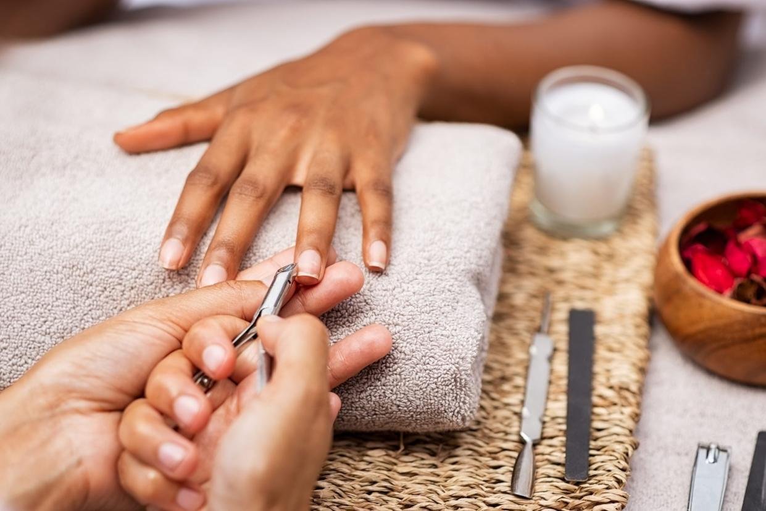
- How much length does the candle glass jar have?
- Approximately 9.7 centimetres
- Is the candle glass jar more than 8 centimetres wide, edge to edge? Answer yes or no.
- No
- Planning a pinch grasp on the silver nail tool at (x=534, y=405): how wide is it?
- Approximately 1.0 centimetres
